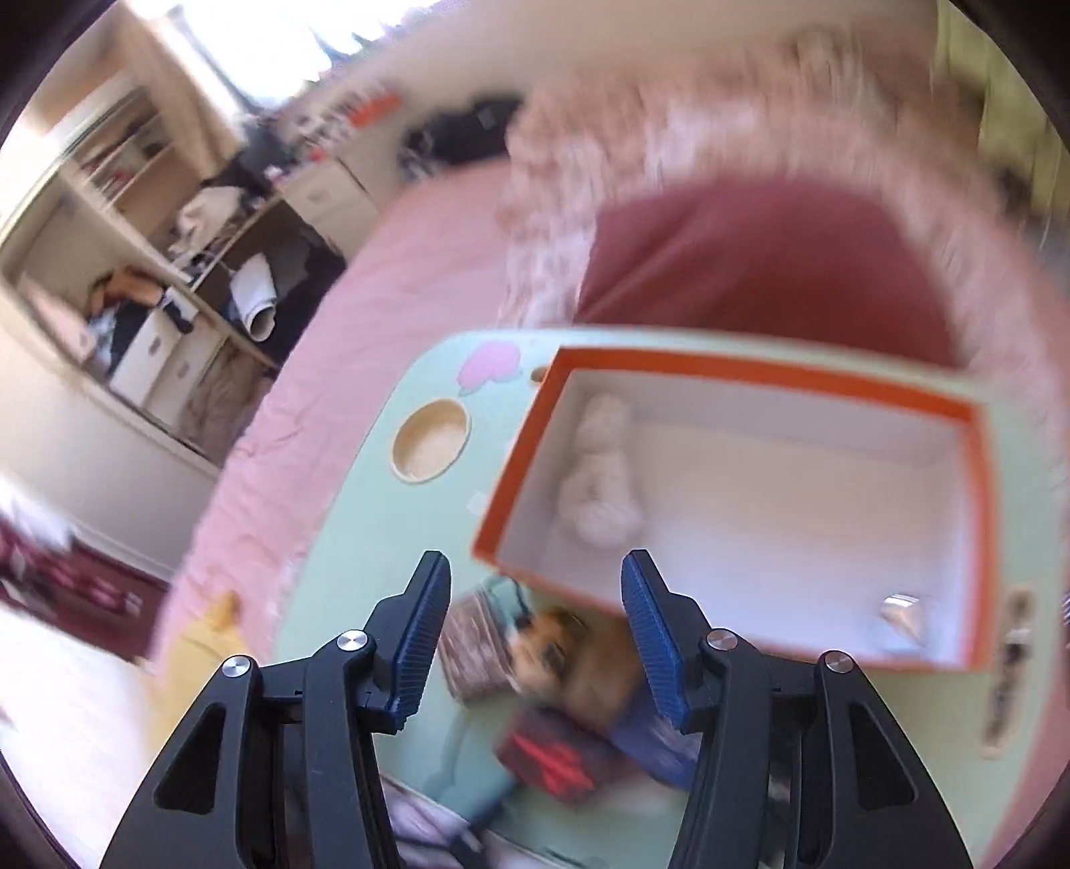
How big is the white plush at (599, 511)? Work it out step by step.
Actual size ≈ 4.6 cm
Endpoints: (584, 454), (609, 548)
Size in pixels = sqrt((609 - 584)^2 + (548 - 454)^2) = 97 px
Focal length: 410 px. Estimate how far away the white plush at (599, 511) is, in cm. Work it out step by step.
Depth = focal length * actual size / size in pixels = 410 * 4.6 / 97 = 19.4 cm
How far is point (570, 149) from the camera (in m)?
0.58
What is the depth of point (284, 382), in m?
0.75
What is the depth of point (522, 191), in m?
0.63
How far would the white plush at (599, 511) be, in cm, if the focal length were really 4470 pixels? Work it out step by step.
Depth = focal length * actual size / size in pixels = 4470 * 4.6 / 97 = 212.0 cm
